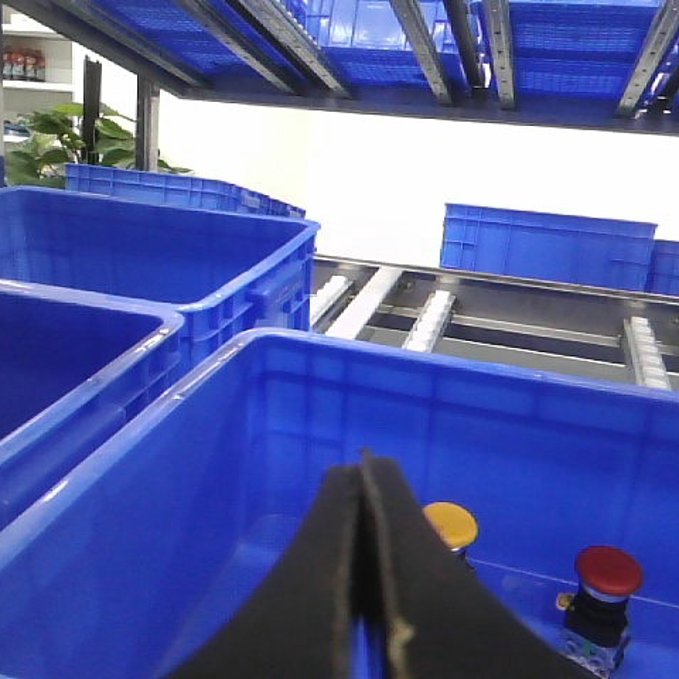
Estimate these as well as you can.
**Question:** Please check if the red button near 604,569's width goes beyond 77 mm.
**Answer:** nope

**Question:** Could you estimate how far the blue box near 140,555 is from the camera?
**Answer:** 37.3 cm

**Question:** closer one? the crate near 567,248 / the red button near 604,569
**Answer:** the red button

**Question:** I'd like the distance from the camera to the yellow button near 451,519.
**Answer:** 43.5 cm

